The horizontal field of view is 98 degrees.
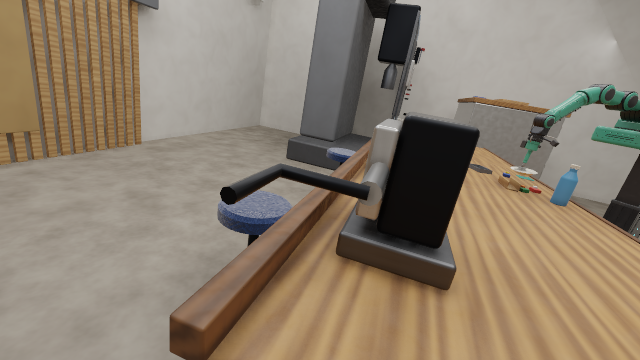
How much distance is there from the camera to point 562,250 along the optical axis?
848 millimetres

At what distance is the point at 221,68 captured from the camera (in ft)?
17.827

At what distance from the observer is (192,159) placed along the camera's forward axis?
148.81 inches

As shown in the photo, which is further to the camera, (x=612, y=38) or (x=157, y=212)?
(x=612, y=38)

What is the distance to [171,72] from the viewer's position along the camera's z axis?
4.361 metres

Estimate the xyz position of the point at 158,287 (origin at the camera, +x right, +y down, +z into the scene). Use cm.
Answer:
(-90.3, 60.1, 156.6)

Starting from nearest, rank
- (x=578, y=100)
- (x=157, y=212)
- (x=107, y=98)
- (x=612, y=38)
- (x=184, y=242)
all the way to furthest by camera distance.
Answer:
1. (x=578, y=100)
2. (x=184, y=242)
3. (x=157, y=212)
4. (x=107, y=98)
5. (x=612, y=38)

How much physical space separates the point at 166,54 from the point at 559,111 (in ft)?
15.545

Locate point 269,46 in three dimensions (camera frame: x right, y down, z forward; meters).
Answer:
(-1.227, -3.244, 6.805)

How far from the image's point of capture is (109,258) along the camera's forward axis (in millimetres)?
1717

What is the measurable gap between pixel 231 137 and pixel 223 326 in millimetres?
5424

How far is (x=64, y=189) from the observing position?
2425 millimetres

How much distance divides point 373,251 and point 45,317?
1614mm

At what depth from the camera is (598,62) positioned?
506.8 centimetres

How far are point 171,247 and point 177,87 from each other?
11.557 ft

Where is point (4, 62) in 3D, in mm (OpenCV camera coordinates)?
(-2813, -1048, 2497)

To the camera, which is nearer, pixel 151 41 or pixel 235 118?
pixel 151 41

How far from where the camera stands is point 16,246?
1.679 m

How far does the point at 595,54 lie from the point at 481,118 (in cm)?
309.3

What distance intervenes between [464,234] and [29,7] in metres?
3.954

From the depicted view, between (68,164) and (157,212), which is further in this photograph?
(68,164)

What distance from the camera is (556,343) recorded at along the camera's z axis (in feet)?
1.556

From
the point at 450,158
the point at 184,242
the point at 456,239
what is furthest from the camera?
the point at 184,242
